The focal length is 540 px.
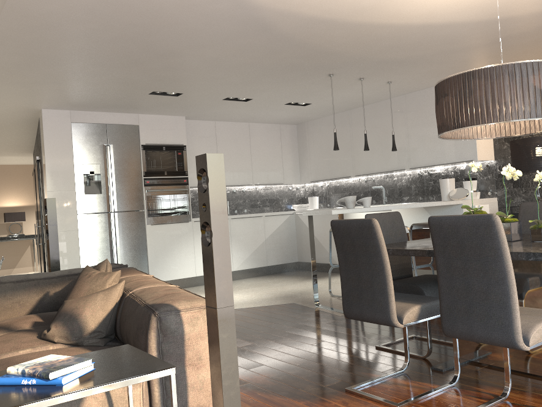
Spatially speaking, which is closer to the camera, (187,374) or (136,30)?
(187,374)

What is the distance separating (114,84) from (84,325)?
3659mm

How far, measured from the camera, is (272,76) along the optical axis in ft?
19.4

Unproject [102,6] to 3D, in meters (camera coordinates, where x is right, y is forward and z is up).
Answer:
(-1.14, 3.78, 1.34)

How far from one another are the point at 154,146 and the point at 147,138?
143 millimetres

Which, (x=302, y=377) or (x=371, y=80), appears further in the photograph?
(x=371, y=80)

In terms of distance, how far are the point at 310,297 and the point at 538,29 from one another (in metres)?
3.65

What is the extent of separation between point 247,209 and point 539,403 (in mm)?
6940

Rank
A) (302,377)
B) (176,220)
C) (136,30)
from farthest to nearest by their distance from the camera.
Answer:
(176,220) → (136,30) → (302,377)

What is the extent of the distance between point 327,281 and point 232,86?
9.77 feet

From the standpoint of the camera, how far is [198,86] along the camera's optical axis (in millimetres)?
6203

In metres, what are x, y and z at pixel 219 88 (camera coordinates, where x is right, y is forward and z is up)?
(-0.59, 6.37, 1.34)

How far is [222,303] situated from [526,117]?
1812 millimetres

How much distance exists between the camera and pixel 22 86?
19.2ft

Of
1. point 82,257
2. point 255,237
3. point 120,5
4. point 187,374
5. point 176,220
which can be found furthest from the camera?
point 255,237

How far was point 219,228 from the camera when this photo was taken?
2053 millimetres

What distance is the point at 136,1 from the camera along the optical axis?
3.71m

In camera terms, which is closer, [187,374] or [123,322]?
[187,374]

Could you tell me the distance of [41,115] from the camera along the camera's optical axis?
7134 millimetres

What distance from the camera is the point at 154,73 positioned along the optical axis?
556 centimetres

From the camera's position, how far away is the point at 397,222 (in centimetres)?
400

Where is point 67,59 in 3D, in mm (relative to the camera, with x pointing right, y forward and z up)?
(-1789, 4952, 1277)

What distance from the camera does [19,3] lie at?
3.69m
